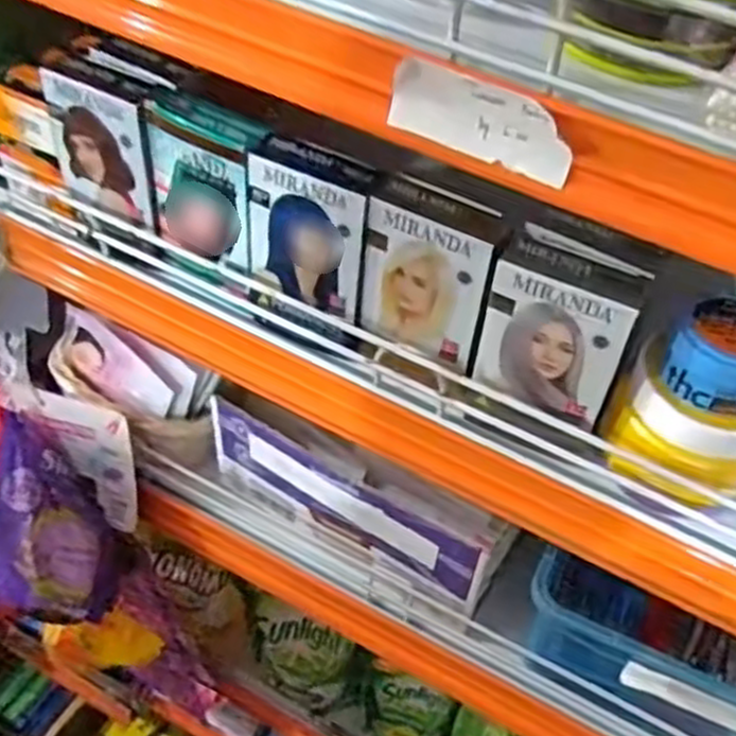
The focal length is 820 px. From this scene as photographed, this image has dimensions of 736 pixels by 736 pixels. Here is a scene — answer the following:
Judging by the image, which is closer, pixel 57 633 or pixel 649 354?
pixel 649 354

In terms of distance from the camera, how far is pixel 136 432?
633 millimetres

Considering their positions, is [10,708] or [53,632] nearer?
[53,632]

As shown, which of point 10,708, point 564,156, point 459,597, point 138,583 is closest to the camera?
point 564,156

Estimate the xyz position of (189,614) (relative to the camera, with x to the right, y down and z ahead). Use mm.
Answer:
(-181, 250, 826)

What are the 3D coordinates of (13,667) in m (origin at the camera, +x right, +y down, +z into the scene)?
(-0.573, 0.484, 1.323)

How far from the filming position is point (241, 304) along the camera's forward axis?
497mm

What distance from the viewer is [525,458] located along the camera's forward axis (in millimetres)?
451

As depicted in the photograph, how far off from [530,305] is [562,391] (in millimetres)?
50

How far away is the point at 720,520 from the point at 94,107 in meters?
0.39

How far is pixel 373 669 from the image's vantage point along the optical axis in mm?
754

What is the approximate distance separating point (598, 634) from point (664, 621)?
0.243 feet

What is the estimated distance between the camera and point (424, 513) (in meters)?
0.57

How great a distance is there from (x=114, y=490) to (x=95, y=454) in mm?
31

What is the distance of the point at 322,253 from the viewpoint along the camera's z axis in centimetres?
43.5

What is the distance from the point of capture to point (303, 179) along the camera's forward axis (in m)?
0.41

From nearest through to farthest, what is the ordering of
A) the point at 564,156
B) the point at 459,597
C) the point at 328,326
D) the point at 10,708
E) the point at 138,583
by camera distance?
1. the point at 564,156
2. the point at 328,326
3. the point at 459,597
4. the point at 138,583
5. the point at 10,708

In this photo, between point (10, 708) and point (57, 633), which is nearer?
point (57, 633)

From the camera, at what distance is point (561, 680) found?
53.9 cm

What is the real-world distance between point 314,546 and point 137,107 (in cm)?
33.5

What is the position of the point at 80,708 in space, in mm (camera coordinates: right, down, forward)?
(-447, 530, 1265)

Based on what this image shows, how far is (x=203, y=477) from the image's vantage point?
64.5 centimetres

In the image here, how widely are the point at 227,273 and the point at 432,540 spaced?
0.21 meters
